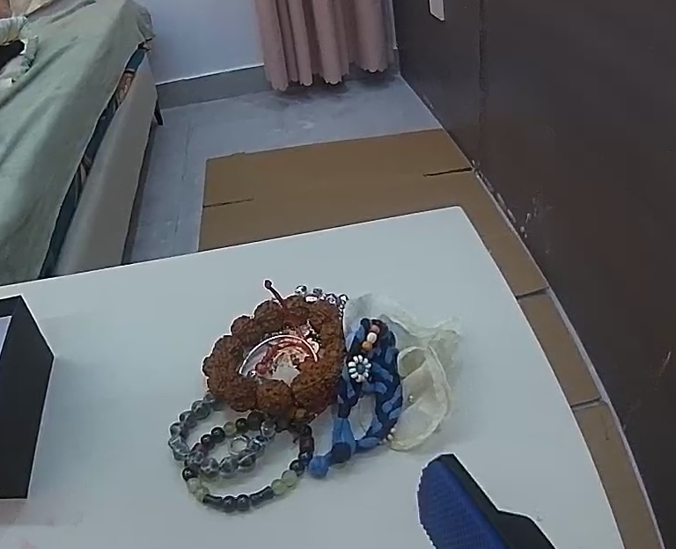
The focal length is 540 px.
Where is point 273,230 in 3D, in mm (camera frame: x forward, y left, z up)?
(1205, 143, 99)

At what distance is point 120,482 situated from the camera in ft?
0.879

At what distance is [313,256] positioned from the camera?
40.7 centimetres

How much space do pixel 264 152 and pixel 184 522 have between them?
1325mm

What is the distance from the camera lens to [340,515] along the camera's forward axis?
25.4 cm

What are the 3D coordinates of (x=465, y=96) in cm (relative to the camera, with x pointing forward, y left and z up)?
(129.9, -33.8, 44.3)

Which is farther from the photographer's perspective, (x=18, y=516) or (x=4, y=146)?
(x=4, y=146)

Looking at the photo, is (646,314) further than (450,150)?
No

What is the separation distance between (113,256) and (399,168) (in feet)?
2.496

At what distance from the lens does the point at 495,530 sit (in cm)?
8.4

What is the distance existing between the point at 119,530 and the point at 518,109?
103.1 centimetres

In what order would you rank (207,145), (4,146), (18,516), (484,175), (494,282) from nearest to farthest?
(18,516)
(494,282)
(4,146)
(484,175)
(207,145)

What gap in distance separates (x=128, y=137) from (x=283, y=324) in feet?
3.295

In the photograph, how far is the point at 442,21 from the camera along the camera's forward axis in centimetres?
131.3

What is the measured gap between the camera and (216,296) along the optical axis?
0.381 m

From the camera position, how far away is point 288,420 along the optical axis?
0.290m

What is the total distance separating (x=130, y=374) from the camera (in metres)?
0.329

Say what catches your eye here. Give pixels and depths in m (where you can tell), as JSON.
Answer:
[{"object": "brown seed-bead bracelet", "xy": [275, 359]}, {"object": "blue braided bracelet", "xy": [367, 407]}, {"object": "white worktop", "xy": [512, 319], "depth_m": 0.341}, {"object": "dark glass-bead bracelet", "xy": [235, 451]}]
